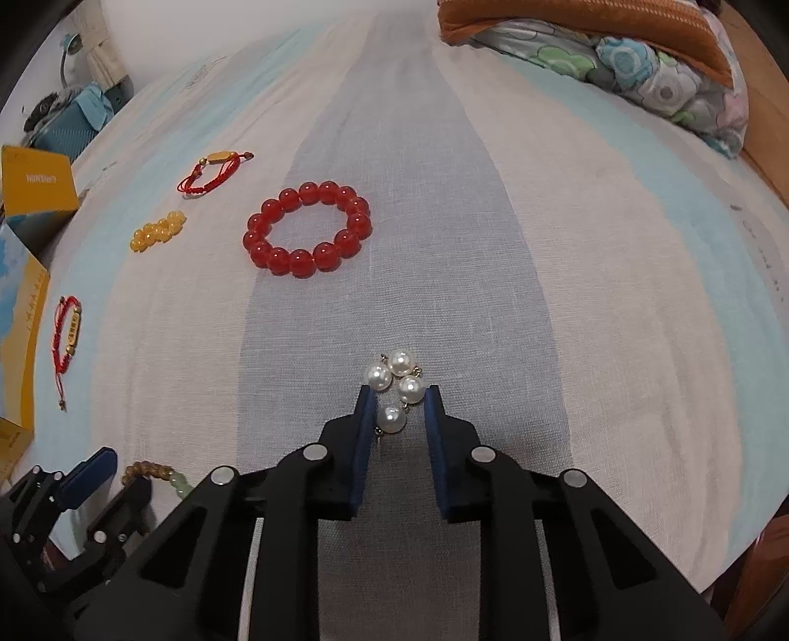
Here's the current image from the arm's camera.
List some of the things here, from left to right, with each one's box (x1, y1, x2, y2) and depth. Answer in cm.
red string bracelet: [177, 151, 254, 195]; 20.7 cm
red bead bracelet: [242, 181, 372, 279]; 14.9 cm
white pearl earring: [363, 349, 427, 437]; 12.7 cm

